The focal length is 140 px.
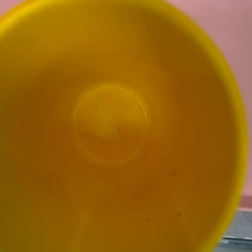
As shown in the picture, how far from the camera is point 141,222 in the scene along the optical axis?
0.072 meters

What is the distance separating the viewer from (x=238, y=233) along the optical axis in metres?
0.155

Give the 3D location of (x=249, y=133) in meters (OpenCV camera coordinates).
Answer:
(0.115, 0.006, 0.141)

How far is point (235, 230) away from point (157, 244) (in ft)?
0.485

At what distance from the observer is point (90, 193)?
96 millimetres

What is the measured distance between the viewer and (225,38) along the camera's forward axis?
0.131 meters

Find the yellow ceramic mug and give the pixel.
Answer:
(94, 131)

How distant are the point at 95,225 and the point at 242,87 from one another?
0.159 m

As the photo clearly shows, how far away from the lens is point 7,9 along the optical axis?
119 mm

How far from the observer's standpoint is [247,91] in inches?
5.40

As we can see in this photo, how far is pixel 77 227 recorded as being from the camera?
2.85 inches

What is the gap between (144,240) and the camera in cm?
6.3

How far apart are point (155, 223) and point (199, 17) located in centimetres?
15.5

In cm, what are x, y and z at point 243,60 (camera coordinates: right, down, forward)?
(10.6, -5.6, 13.4)
